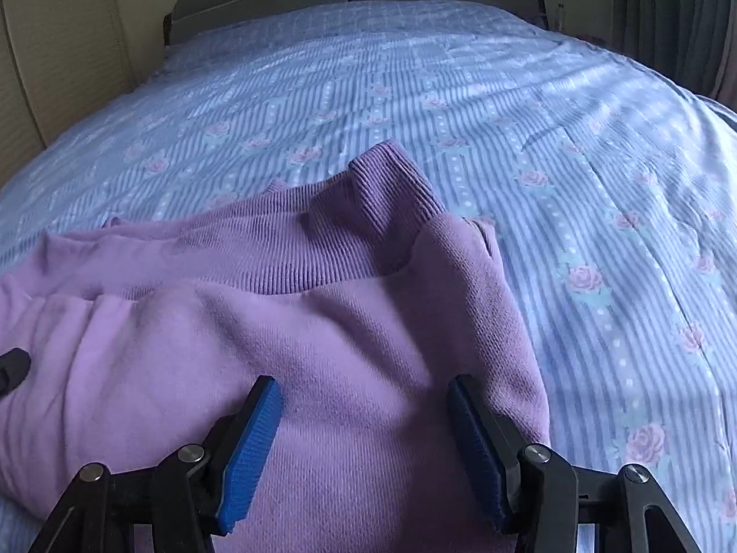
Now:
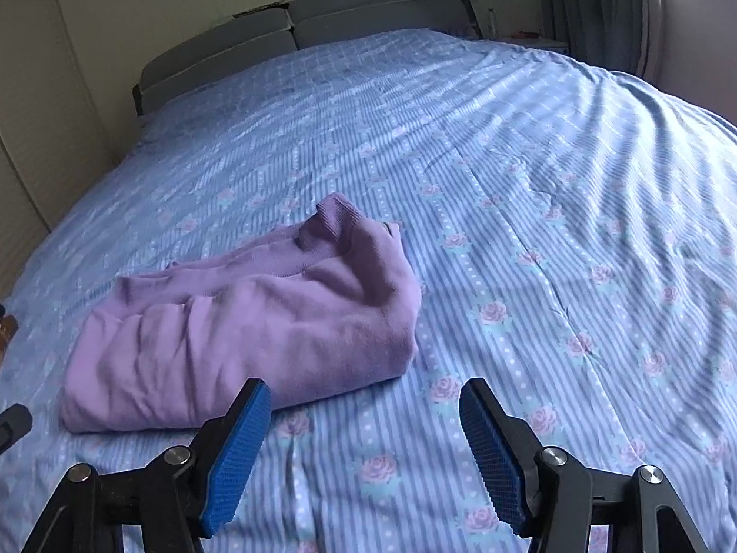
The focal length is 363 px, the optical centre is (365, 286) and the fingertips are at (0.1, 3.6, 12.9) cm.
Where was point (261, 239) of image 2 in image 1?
[244, 205]
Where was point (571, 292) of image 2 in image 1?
out of view
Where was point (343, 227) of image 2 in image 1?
[396, 217]
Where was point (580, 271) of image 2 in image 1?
out of view
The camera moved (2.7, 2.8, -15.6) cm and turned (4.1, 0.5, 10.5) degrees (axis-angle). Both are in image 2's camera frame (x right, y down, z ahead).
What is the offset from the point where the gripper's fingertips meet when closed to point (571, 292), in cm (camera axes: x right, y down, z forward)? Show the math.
Match in image 1: out of view, so can't triangulate
Estimated depth ≈ 24.7 cm
Right of the camera ≈ 15.8 cm
Down from the camera ≈ 0.5 cm
From the fingertips = (right, down, depth) − fingertips = (15.8, 0.5, 24.7) − (0.1, 3.6, 12.9) = (15.7, -3.1, 11.8) cm
Is that point where the fingertips would close? no
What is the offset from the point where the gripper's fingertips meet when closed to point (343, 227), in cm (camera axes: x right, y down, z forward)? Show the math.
Match in image 1: (396, 217)
Lens distortion: small
Corrected for the turn = (396, 217) rotated by (-4.1, -0.5, -10.5) degrees = (382, 239)
Shift in x = 382 − 343 = 39 px
Pixels from centre = 382 − 365 = 17 px
Depth = (focal length × move right − pixels from centre × move ahead) / shift = (363 × 2.7 − 17 × (-15.6)) / 39 = (980.1 − (-265.2)) / 39 = 1245.3 / 39 = 31.9 cm
Right of the camera = (x − centre x) × depth / focal length = (343 − 365) × 31.9 / 363 = -1.9 cm
Down from the camera = (y − centre y) × depth / focal length = (227 − 286) × 31.9 / 363 = -5.2 cm
From the fingertips = (right, down, depth) − fingertips = (-1.9, -5.2, 31.9) − (0.1, 3.6, 12.9) = (-2.0, -8.8, 19.0) cm
Is that point where the fingertips would close? no
